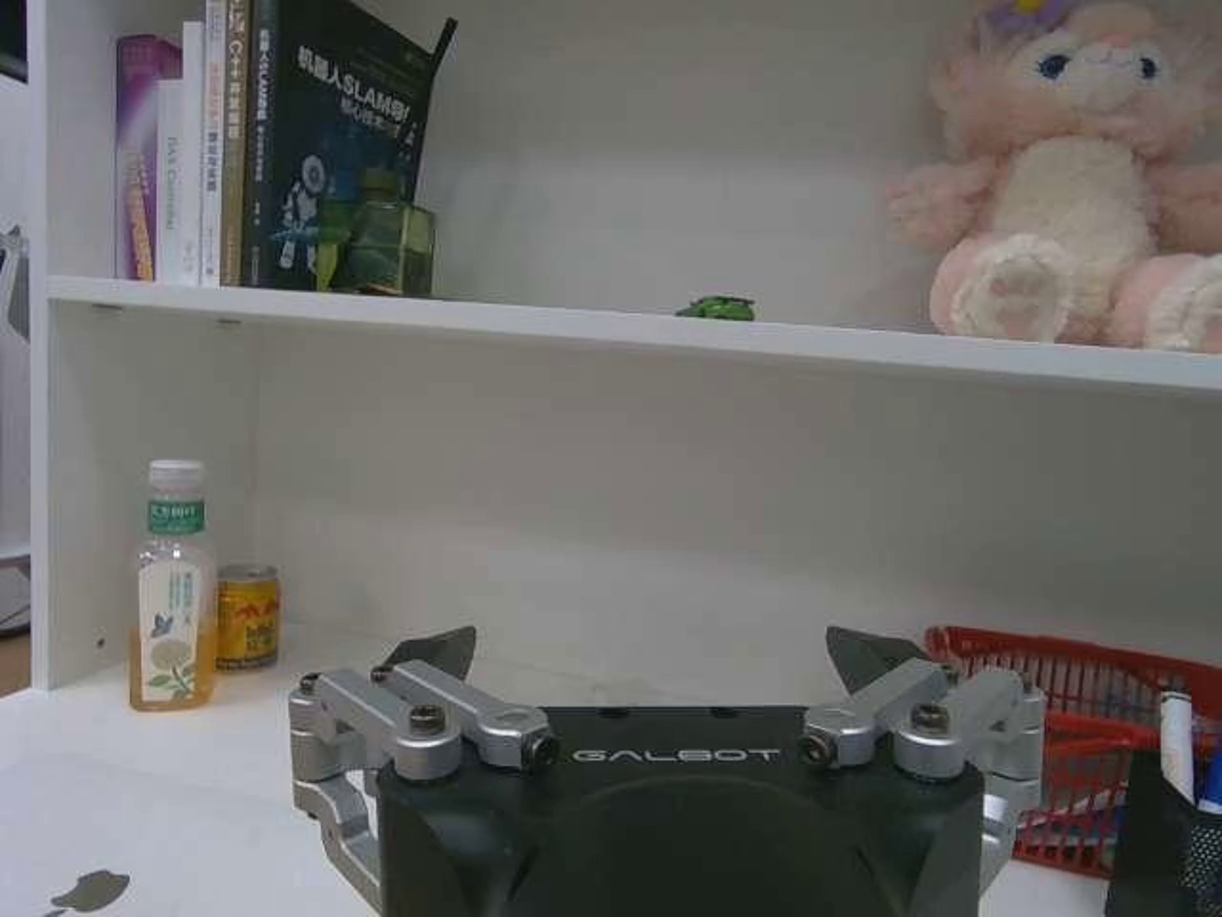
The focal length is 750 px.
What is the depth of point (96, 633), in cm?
66.6
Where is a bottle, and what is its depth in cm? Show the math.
Pixel: (172, 673)
Endpoints: (173, 461), (173, 709)
Size in the image = 709 − 461 = 248 px
Actual size ≈ 20.5 cm
Depth = focal length × actual size / size in the image = 750 × 20.5 / 248 = 62.0 cm
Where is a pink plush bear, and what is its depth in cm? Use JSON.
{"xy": [1083, 239], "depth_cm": 48.3}
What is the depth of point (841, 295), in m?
0.663
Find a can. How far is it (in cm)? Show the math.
Pixel: (249, 587)
Endpoints: (247, 670), (250, 565)
Size in the image = √((250 − 247)² + (670 − 565)²) = 105 px
Actual size ≈ 9.7 cm
Depth = focal length × actual size / size in the image = 750 × 9.7 / 105 = 69.3 cm
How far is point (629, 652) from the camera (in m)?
0.743
